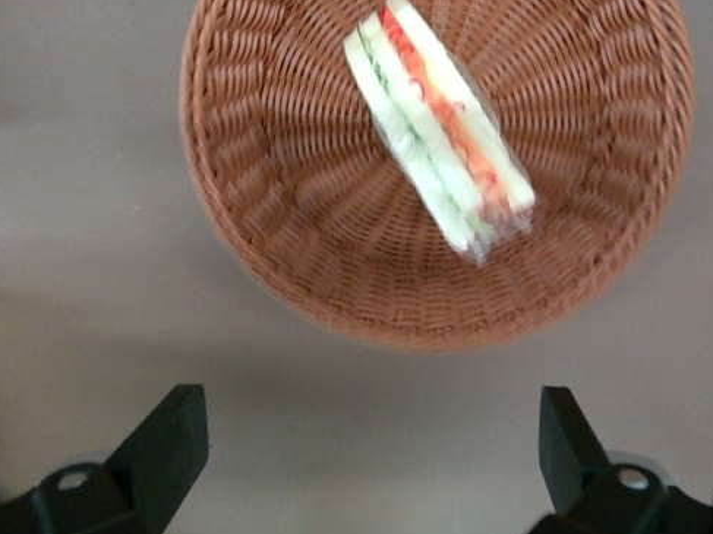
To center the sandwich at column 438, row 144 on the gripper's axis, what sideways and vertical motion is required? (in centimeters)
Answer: right by 2.2 cm / up by 6.5 cm
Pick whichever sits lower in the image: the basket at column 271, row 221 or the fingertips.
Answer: the fingertips
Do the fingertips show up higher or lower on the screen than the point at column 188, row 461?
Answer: higher
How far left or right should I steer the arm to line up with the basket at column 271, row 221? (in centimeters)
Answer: left by 8.3 cm
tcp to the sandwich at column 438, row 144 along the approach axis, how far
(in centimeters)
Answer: 13.2 cm
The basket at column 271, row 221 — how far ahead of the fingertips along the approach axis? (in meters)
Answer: 0.213 m
